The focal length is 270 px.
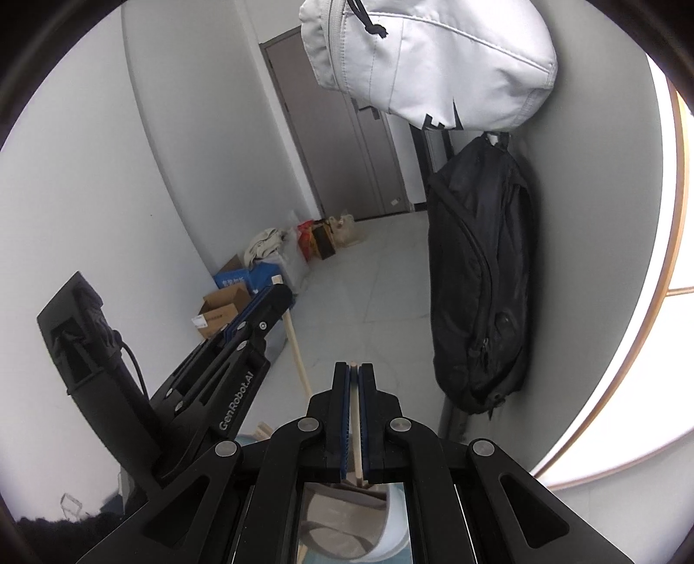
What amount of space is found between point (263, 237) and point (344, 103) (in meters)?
1.387

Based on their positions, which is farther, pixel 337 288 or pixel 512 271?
pixel 337 288

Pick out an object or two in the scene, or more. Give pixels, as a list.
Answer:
- pale holder (397,521)

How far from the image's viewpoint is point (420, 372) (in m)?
0.927

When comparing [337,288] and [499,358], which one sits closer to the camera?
[499,358]

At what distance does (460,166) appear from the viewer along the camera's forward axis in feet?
0.942

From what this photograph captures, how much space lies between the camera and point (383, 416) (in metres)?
0.083

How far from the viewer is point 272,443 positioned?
66mm

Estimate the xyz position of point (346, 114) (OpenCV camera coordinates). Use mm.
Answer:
(-75, -1550, 1812)

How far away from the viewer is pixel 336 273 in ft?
5.548

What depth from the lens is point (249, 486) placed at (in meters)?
0.060

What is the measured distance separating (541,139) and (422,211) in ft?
6.885

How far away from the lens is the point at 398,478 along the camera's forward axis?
0.065 metres

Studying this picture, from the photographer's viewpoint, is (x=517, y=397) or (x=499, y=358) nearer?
(x=499, y=358)

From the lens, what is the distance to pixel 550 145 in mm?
172

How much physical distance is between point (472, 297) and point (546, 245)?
116 mm

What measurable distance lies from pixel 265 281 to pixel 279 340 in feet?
1.033

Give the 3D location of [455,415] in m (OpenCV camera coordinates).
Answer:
(0.305, 0.345, 0.723)
